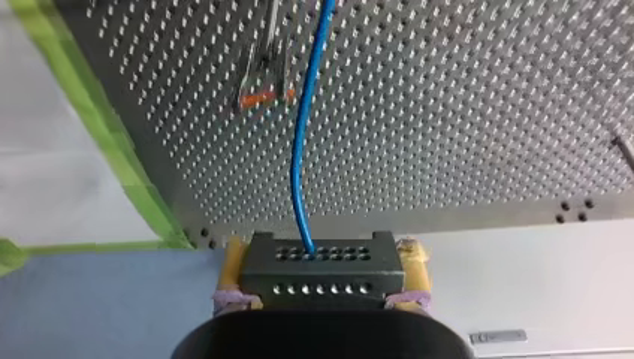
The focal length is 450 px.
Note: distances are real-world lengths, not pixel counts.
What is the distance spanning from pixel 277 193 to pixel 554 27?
1.104 feet

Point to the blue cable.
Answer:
(298, 150)

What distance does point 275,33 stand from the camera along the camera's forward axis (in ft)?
1.29

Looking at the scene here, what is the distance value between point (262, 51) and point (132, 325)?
24.35 inches

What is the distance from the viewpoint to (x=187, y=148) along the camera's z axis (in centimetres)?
50.2

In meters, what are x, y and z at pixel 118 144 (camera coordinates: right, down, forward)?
(-0.222, -0.053, 0.502)

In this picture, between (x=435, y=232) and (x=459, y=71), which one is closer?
(x=459, y=71)

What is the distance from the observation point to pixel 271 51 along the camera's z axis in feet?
1.34

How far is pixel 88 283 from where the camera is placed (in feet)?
2.43

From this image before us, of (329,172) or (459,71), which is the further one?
(329,172)

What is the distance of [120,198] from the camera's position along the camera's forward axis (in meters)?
0.58

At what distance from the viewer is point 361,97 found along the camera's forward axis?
17.46 inches

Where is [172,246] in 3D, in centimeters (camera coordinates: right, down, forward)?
(-21.2, 7.8, 65.4)

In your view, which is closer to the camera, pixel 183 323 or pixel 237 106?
pixel 237 106

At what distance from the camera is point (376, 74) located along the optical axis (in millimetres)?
423

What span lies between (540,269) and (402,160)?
0.38 metres

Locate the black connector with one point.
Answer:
(322, 287)

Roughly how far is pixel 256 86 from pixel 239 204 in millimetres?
186

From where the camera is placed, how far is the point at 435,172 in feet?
1.71

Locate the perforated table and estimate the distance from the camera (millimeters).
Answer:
(464, 112), 455 millimeters
